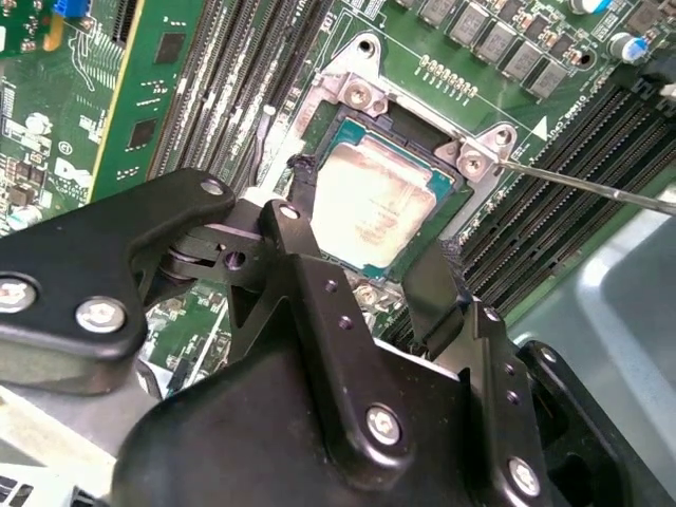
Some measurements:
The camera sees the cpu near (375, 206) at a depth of 154 mm.
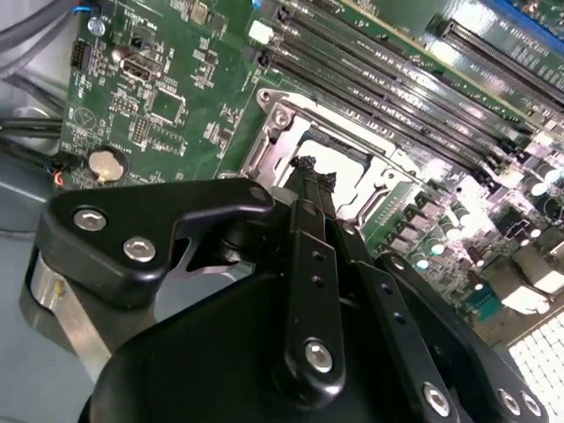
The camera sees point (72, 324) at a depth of 70 mm.
